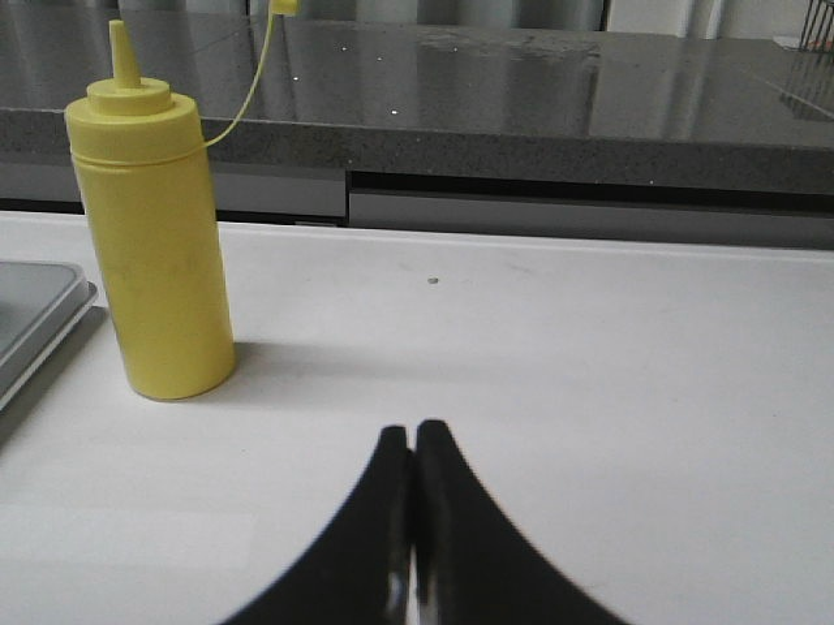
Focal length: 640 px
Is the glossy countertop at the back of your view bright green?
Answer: No, the glossy countertop at the back is dark, close to black.
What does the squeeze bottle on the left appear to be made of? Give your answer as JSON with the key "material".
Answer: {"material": "plastic"}
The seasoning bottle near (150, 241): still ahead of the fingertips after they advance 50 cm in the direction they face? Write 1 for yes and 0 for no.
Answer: 0
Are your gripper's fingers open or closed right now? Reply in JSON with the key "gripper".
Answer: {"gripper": "closed"}
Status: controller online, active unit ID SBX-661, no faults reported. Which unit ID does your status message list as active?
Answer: SBX-661
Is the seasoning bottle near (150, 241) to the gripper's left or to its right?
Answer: left
